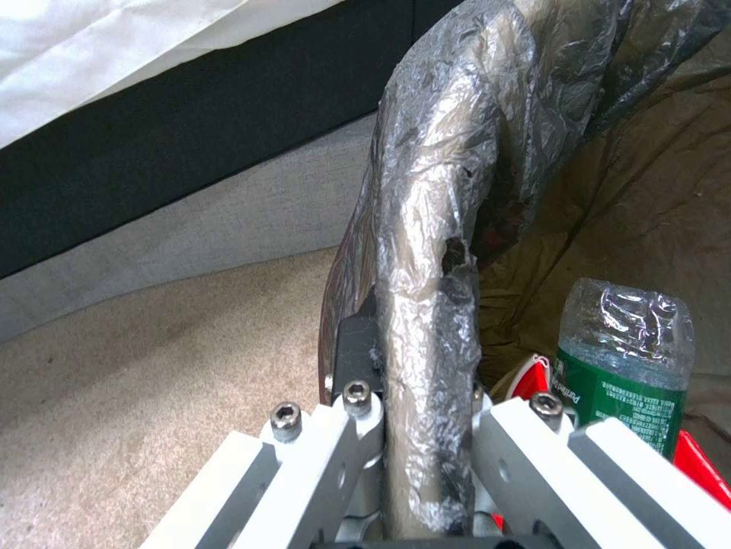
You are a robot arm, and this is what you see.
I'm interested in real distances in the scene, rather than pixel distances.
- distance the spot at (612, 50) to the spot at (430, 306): 106 mm
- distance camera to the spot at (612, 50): 134 mm
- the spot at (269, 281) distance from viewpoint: 680 mm
